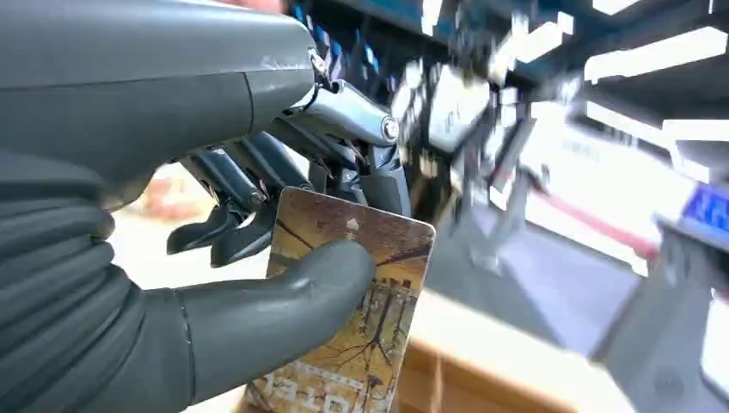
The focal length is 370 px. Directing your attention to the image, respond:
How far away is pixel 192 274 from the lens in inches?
16.16

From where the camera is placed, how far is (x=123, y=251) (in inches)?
15.71

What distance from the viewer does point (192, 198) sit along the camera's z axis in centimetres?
52.7

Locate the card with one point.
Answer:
(355, 321)
